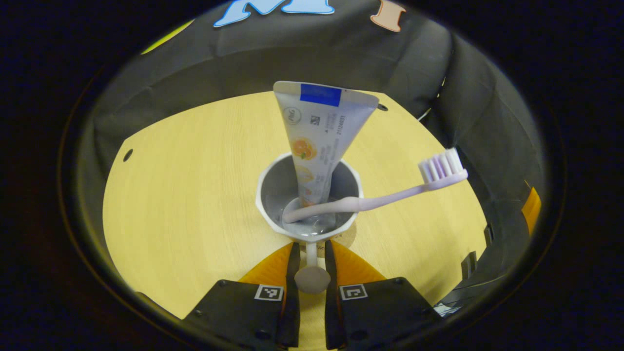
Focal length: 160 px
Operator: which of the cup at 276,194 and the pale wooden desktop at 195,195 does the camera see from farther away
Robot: Comparing the cup at 276,194 with the pale wooden desktop at 195,195, the object at greater depth is the pale wooden desktop.
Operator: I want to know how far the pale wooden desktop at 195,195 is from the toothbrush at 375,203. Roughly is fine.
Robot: Between the pale wooden desktop at 195,195 and the toothbrush at 375,203, the distance is 28 cm.
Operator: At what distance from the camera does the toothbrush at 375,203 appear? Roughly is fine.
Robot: From the viewpoint of this photo, the toothbrush at 375,203 is 9 cm away.
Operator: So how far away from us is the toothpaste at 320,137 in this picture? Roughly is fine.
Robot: From the viewpoint of this photo, the toothpaste at 320,137 is 8 cm away.
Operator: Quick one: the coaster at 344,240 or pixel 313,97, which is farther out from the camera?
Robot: Of pixel 313,97 and the coaster at 344,240, the more distant from the viewpoint is the coaster at 344,240.
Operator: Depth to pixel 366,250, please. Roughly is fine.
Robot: The depth of pixel 366,250 is 21 cm.
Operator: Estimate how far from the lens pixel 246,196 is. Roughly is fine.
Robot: Judging by eye, pixel 246,196 is 23 cm from the camera.
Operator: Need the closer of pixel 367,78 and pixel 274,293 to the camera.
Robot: Depth-wise, of pixel 367,78 and pixel 274,293, the nearer is pixel 274,293.
